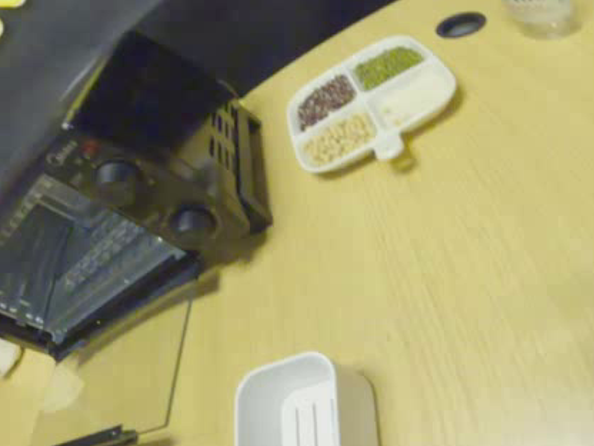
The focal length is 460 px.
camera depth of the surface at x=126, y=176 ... 31 cm
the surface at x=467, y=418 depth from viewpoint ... 19 cm
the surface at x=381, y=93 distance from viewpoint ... 40 cm
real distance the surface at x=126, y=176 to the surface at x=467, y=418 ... 27 cm
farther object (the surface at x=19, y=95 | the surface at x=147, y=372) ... the surface at x=19, y=95
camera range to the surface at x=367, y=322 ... 27 cm
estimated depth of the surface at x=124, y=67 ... 39 cm
